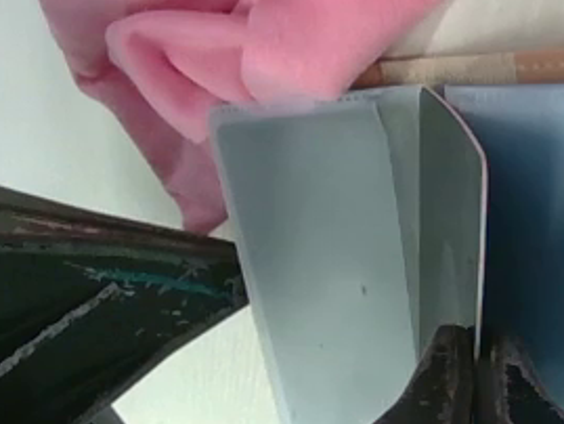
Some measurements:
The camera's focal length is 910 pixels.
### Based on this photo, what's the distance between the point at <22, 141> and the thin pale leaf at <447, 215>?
About 9 inches.

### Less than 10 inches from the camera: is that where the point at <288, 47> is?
Yes.

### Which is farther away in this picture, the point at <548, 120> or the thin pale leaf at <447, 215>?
The thin pale leaf at <447, 215>.

